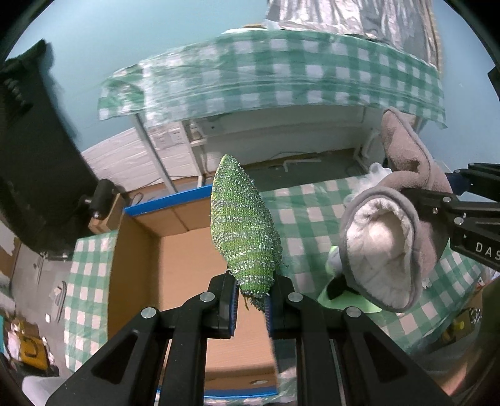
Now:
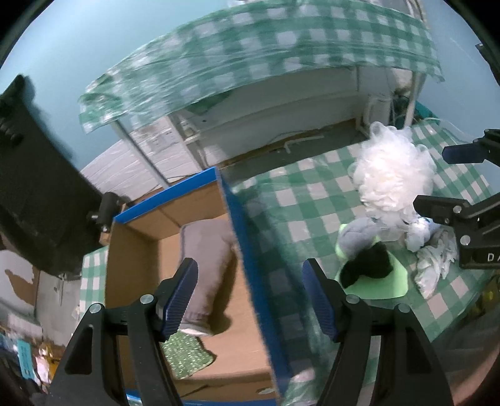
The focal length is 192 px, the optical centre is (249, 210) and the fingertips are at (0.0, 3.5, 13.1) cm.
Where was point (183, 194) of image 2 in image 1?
[196, 199]
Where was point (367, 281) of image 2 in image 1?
[350, 296]
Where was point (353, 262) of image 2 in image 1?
[339, 279]
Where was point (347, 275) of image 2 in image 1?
[333, 290]
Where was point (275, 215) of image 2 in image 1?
[277, 231]
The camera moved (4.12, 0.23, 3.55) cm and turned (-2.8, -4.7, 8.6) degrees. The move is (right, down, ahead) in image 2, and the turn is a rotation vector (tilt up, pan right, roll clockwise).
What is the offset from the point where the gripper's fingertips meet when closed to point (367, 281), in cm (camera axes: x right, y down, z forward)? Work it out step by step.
Match in image 1: (350, 296)
Lens distortion: too large to triangulate
Depth by eye ≈ 22.4 cm
Right of the camera ≈ 17.1 cm
Down from the camera ≈ 10.3 cm
From the fingertips = (right, down, depth) - fingertips = (17.1, 10.3, 22.4) - (0.0, 3.5, 13.1) = (17.1, 6.8, 9.3) cm
Between the fingers? no
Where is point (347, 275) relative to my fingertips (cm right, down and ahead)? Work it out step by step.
Match in image 1: (333, 290)
Lens distortion: too large to triangulate
Depth by eye ≈ 22.8 cm
Right of the camera ≈ 13.4 cm
Down from the camera ≈ 9.0 cm
From the fingertips = (right, down, depth) - fingertips = (13.4, 9.0, 22.8) - (0.0, 3.5, 13.1) = (13.4, 5.5, 9.7) cm
Between the fingers? no
